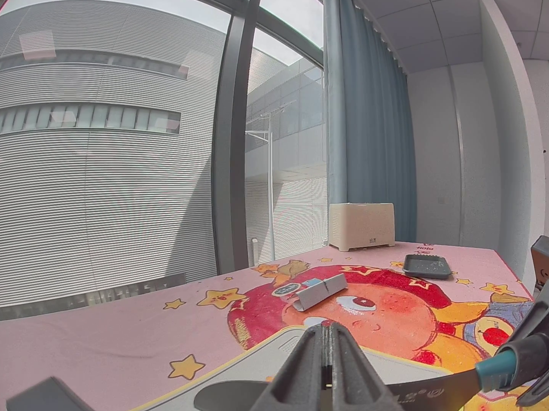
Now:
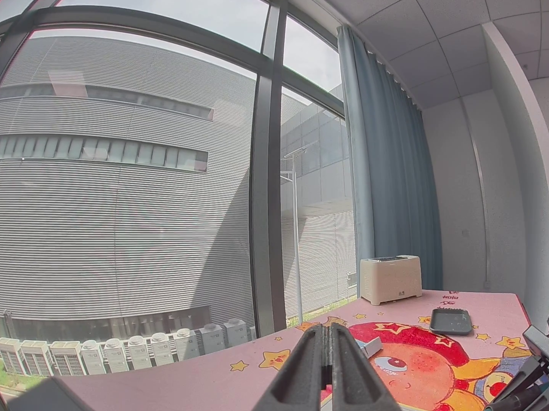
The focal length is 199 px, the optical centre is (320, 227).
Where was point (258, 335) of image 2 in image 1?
hidden
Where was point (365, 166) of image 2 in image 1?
[341, 114]
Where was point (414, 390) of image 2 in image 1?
[385, 333]
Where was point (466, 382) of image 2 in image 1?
[451, 326]
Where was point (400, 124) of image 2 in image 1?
[383, 83]
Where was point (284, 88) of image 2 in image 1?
[259, 32]
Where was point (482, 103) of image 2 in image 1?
[470, 74]
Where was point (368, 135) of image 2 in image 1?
[347, 84]
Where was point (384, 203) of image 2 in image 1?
[360, 155]
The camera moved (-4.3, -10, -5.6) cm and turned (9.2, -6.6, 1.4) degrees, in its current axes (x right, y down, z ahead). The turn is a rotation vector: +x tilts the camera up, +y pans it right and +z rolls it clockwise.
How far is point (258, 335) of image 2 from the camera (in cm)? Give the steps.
Match in image 1: hidden, so can't triangulate
Depth by eye ~ 88.3 cm
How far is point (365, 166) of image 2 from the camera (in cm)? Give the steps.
Match in image 1: (341, 114)
Lens distortion: too large to triangulate
Depth by eye ~ 116.0 cm
